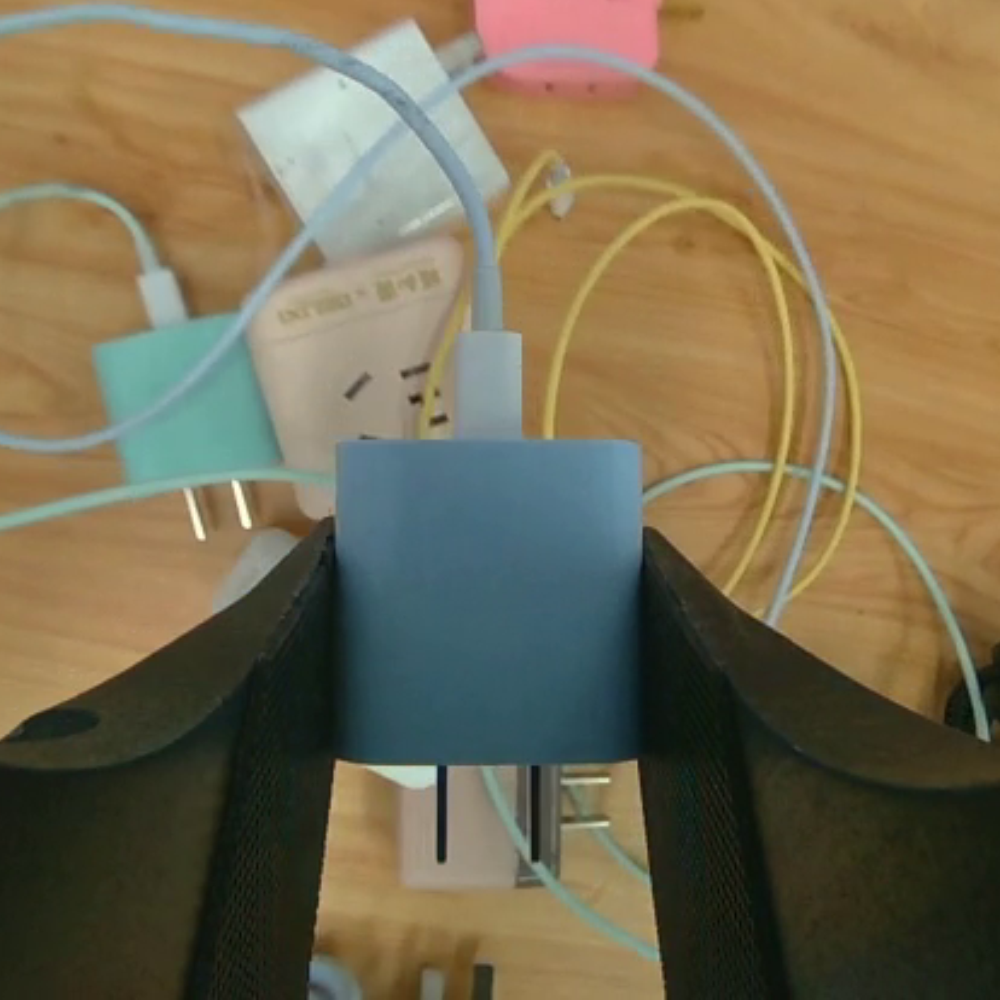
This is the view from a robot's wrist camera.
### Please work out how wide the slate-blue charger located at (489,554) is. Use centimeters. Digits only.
3.8

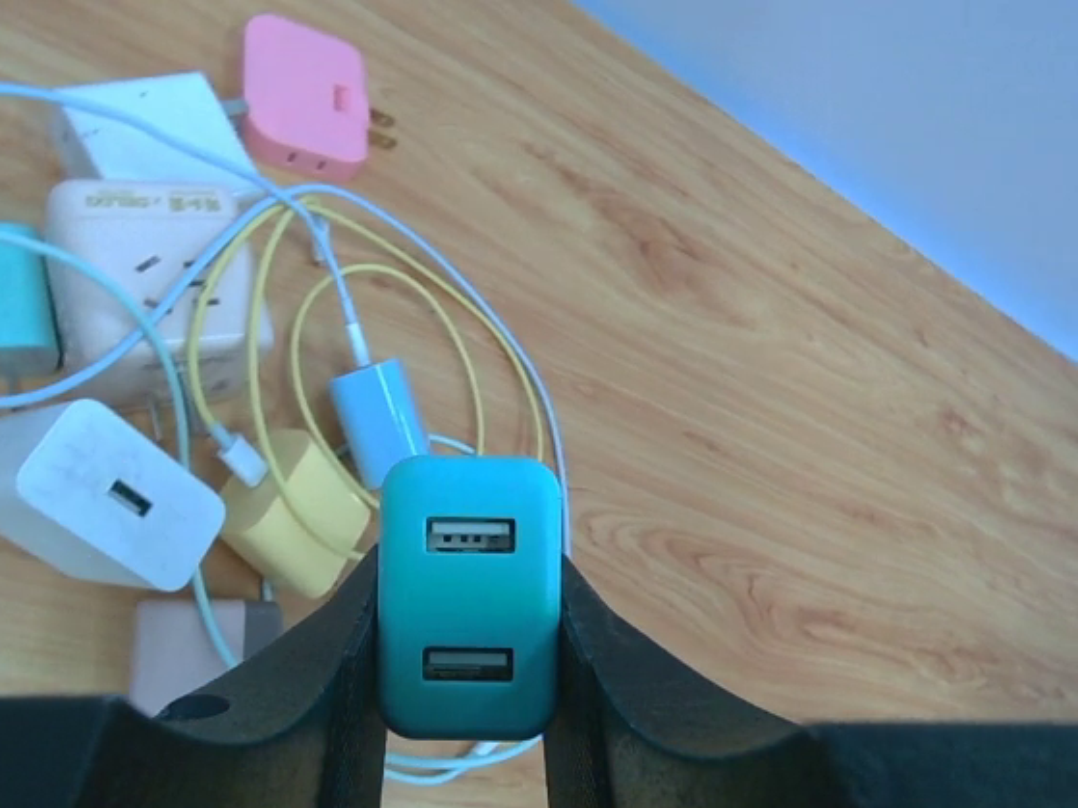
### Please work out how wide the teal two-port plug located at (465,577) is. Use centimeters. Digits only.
2.5

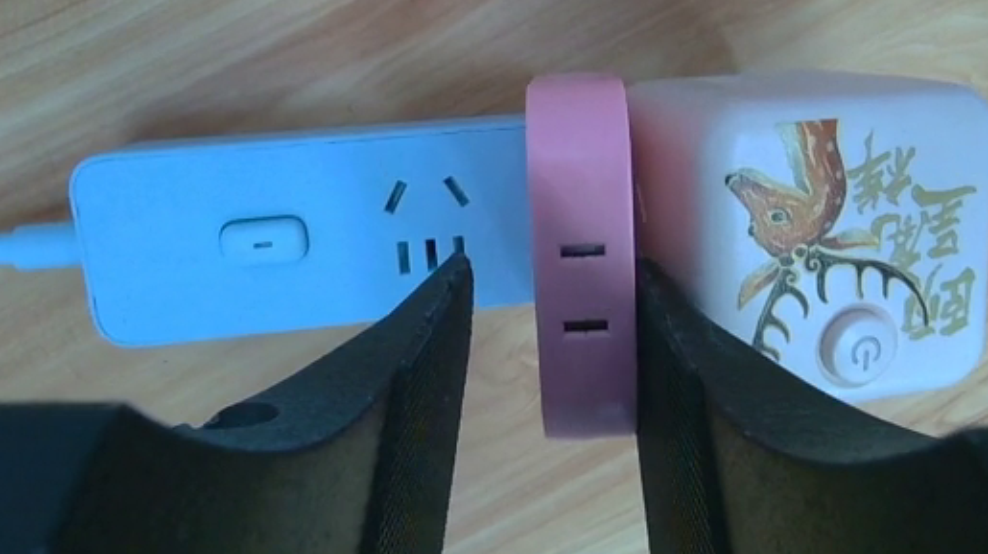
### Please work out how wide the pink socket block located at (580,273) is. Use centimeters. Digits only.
1.6

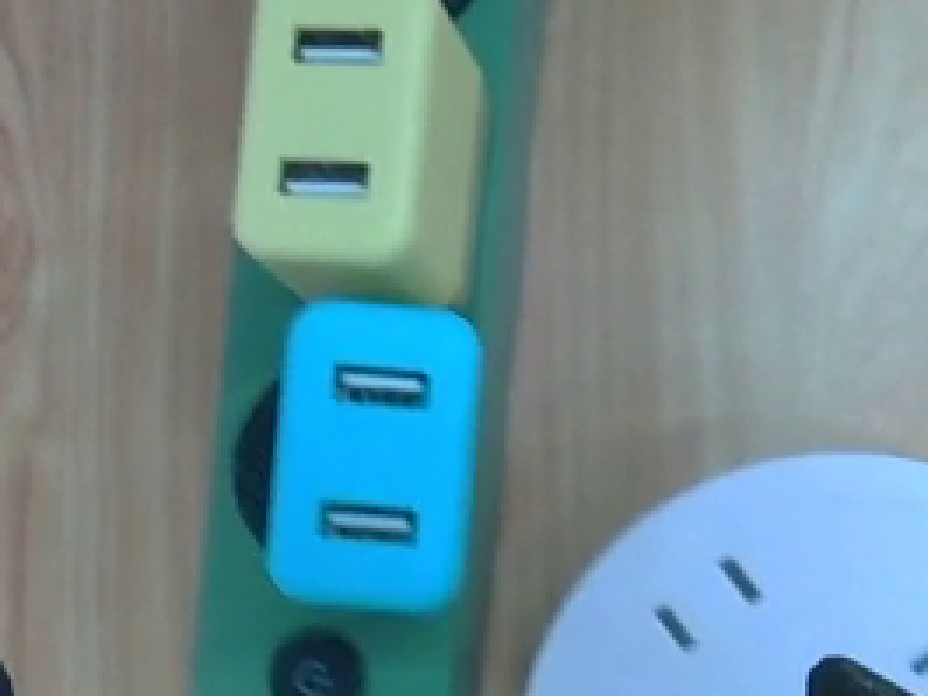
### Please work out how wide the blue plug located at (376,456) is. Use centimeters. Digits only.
2.6

